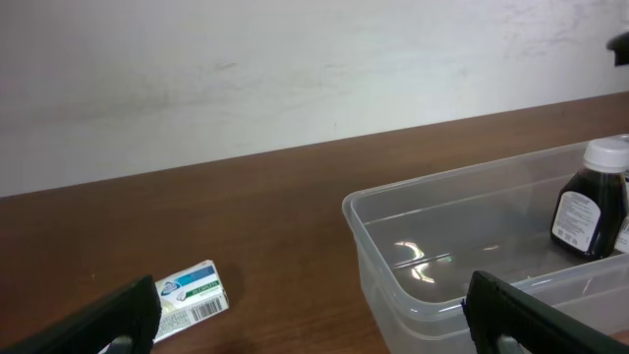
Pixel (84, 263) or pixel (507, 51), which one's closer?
pixel (84, 263)

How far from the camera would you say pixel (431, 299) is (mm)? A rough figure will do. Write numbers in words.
two hundred ninety-three millimetres

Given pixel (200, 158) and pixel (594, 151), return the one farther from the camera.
pixel (200, 158)

